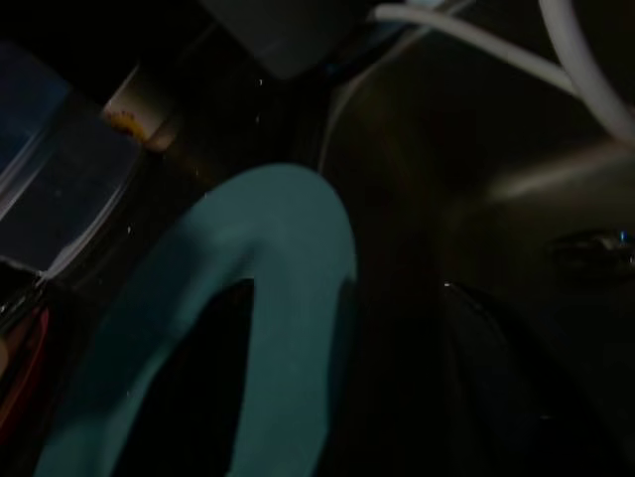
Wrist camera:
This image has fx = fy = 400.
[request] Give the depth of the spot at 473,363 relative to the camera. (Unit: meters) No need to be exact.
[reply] around 0.08 m
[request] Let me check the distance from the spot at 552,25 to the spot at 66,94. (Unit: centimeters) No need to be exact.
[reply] around 54 cm
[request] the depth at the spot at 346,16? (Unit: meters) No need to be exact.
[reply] around 0.30 m
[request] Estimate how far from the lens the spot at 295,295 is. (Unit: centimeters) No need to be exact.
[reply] around 16 cm
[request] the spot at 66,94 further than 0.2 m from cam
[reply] yes
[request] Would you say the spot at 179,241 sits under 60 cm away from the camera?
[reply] yes
